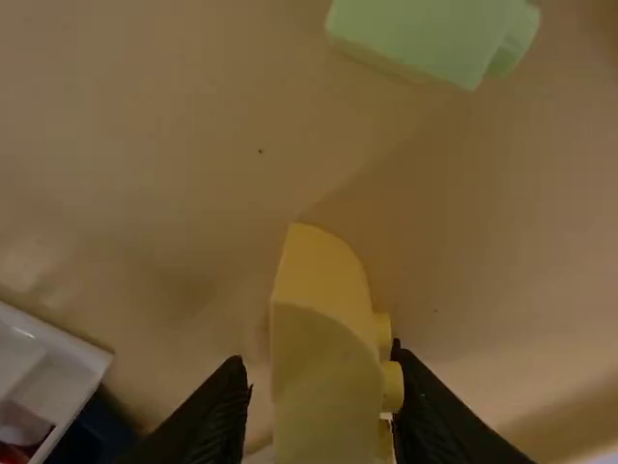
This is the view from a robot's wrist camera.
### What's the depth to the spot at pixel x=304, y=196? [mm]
approximately 84 mm

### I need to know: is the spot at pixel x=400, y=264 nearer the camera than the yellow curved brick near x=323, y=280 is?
no

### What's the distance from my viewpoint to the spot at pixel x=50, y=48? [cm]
approximately 7.5 cm

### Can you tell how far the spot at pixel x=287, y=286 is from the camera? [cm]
approximately 6.2 cm

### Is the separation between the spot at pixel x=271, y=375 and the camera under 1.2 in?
no

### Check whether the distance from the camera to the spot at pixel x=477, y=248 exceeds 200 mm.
no

